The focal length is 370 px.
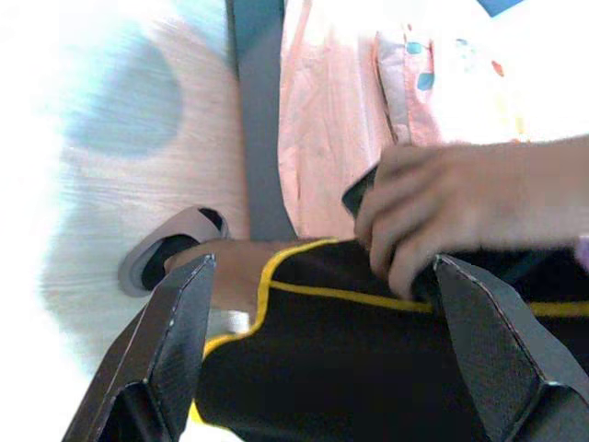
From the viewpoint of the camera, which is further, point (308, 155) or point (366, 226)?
point (308, 155)

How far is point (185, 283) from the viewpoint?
88mm

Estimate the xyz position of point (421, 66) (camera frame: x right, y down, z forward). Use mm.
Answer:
(216, -253, 637)

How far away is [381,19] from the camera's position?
2.279 ft

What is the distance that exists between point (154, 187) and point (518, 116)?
0.825 metres

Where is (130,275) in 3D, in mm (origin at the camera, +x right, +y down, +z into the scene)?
(-291, 107, 659)

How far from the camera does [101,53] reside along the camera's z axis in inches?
28.40

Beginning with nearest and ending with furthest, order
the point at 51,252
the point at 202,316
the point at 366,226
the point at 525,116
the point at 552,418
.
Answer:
the point at 552,418 < the point at 202,316 < the point at 366,226 < the point at 51,252 < the point at 525,116

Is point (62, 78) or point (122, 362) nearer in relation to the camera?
point (122, 362)

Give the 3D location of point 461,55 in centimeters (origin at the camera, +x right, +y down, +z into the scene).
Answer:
(31.0, -29.6, 69.1)

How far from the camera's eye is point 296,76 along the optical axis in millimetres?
752

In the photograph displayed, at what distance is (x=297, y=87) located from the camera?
749 mm

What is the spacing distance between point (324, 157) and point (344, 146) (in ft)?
0.150

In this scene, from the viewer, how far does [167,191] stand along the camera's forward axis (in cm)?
75.1

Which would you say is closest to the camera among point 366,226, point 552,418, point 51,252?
point 552,418

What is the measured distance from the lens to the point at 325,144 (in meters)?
0.694

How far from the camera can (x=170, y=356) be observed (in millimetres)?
75

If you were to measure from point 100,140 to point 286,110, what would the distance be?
35.6 cm

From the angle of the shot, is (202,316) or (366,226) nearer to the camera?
(202,316)

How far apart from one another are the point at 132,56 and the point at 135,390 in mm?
837

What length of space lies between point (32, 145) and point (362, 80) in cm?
57.5

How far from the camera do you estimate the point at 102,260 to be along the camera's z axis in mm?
642

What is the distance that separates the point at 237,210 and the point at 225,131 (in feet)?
0.632
